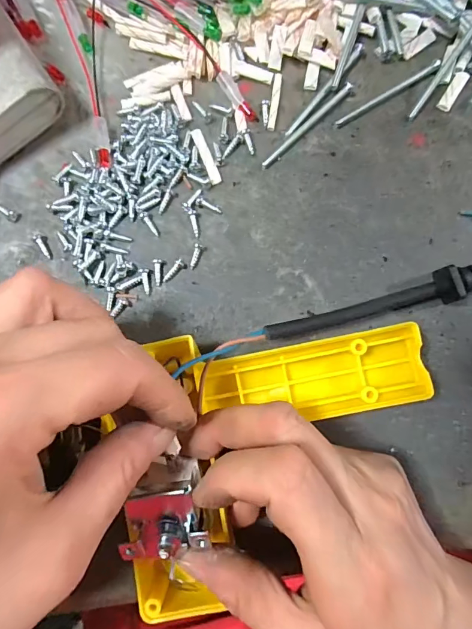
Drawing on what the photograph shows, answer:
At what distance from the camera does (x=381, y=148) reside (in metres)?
0.216

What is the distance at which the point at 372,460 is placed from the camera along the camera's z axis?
16.4cm

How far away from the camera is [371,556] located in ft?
0.418

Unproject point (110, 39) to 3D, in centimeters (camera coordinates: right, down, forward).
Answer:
(-7.0, -15.2, 22.7)

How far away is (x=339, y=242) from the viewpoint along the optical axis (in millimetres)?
212

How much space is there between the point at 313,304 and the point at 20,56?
18.5cm

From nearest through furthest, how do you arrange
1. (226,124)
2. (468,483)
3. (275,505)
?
(275,505) → (468,483) → (226,124)

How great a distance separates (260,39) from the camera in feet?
0.703

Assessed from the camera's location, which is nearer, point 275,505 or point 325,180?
point 275,505

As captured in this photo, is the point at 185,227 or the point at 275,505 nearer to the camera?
the point at 275,505

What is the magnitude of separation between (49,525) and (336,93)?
0.736 ft

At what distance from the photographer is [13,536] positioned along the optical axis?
99 millimetres

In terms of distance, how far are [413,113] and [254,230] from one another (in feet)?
0.334

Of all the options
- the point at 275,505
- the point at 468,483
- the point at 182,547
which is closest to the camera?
the point at 275,505

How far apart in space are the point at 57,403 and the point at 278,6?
221mm

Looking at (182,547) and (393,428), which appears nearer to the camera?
(182,547)

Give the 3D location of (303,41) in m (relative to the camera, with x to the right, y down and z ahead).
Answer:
(0.035, -0.142, 0.213)

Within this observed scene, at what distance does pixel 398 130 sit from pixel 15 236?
210mm

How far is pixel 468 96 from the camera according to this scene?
213mm

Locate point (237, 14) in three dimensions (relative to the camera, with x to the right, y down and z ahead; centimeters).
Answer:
(0.1, -15.8, 21.5)

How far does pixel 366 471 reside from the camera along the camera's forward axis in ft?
0.502

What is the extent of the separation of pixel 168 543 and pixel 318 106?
0.216 m

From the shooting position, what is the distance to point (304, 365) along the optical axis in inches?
7.51
